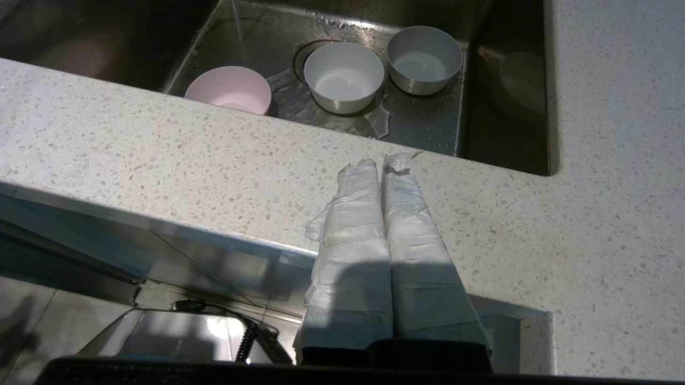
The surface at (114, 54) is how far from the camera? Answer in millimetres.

~448 mm

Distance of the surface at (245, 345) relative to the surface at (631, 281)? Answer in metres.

~0.686 m

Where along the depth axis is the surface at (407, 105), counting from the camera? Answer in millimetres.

~556 mm

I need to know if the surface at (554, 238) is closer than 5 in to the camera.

Nope

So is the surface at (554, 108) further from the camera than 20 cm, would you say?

Yep

